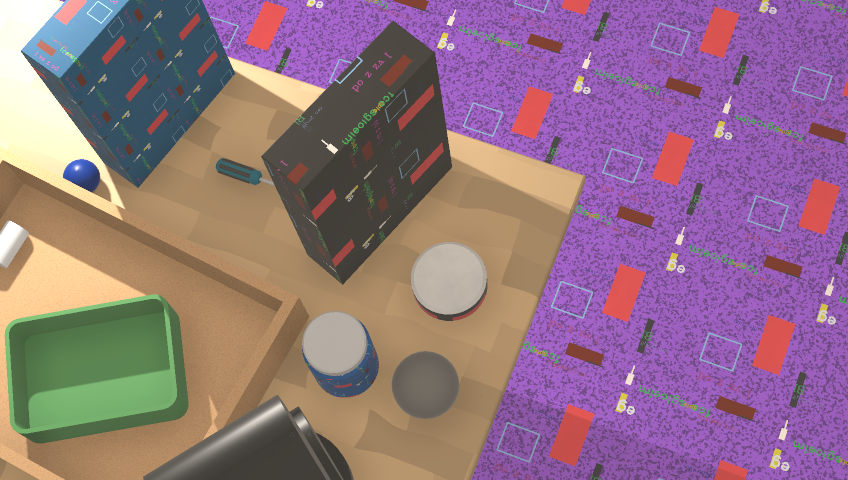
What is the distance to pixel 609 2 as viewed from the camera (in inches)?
103.23

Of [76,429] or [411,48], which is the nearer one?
[411,48]

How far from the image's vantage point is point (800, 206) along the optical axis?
2464 mm

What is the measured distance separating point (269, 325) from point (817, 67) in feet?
4.523

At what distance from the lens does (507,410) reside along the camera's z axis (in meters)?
2.385

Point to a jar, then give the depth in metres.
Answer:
(340, 354), 1.501 metres

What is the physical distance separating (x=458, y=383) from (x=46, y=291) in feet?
1.630

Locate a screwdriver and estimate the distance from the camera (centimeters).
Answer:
(240, 172), 167.6 centimeters

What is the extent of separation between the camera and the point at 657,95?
8.377 feet

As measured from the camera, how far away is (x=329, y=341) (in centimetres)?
150.7

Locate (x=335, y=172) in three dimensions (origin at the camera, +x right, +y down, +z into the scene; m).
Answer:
(-0.086, -0.066, 1.398)

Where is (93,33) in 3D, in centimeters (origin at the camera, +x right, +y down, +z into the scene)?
(-33.1, -20.7, 143.6)

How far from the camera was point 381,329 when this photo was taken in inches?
63.72

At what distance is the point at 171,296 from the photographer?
1.648 meters

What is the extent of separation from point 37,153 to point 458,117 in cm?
100.1

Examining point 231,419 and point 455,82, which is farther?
point 455,82

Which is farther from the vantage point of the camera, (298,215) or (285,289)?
(285,289)

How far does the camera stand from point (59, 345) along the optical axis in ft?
5.364

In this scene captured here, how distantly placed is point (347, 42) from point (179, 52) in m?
1.062
